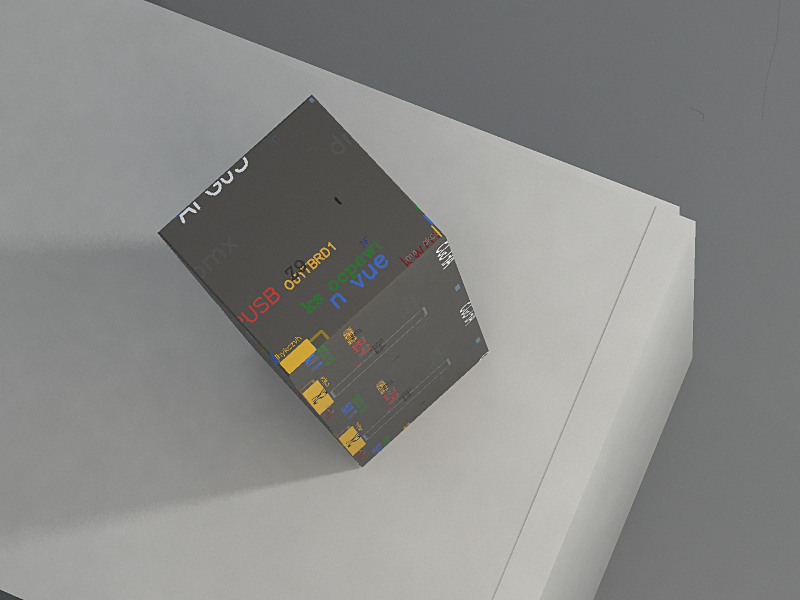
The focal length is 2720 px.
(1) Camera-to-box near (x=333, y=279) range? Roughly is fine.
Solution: 3 feet
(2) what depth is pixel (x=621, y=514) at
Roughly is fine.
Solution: 5 feet
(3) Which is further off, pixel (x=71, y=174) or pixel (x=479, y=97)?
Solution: Pixel (x=479, y=97)
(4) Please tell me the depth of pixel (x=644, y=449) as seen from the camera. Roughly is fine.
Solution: 4 feet
